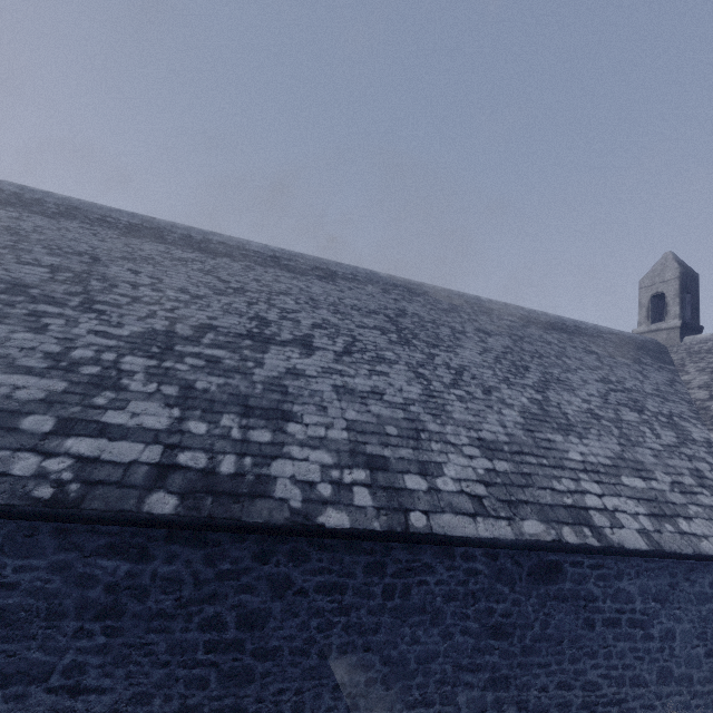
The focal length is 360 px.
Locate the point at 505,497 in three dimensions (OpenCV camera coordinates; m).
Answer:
(2.35, 2.22, 5.62)

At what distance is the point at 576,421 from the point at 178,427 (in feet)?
26.3

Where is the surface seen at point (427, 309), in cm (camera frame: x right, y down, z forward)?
(220, -147, 1110)

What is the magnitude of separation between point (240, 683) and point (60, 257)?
344 inches

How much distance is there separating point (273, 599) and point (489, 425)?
15.7 feet

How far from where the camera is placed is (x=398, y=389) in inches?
279

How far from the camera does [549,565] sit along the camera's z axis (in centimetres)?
533

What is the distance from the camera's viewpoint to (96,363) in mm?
5488

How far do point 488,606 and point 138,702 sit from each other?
14.4 feet

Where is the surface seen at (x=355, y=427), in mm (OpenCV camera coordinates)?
(-9, 1175, 5922)

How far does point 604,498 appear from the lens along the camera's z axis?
246 inches

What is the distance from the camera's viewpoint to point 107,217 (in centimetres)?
1004

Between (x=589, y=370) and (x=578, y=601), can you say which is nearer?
(x=578, y=601)

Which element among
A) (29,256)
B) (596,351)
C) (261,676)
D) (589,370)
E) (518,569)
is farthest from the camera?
(596,351)

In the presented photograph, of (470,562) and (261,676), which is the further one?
(470,562)

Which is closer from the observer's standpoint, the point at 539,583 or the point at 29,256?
the point at 539,583

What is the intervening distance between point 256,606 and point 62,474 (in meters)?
2.71

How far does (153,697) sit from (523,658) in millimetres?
4763

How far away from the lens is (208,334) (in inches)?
272

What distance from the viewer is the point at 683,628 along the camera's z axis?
5.82 metres

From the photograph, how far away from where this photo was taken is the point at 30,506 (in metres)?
3.66

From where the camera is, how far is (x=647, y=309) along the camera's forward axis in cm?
1573

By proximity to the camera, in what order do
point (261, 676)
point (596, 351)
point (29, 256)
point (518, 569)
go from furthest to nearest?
point (596, 351) → point (29, 256) → point (518, 569) → point (261, 676)
